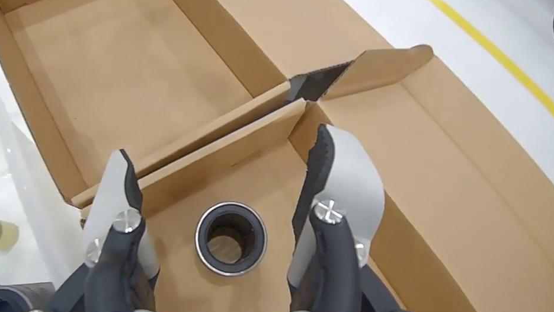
Operator: open gripper how much for the bearing?
Robot: ~50 millimeters.
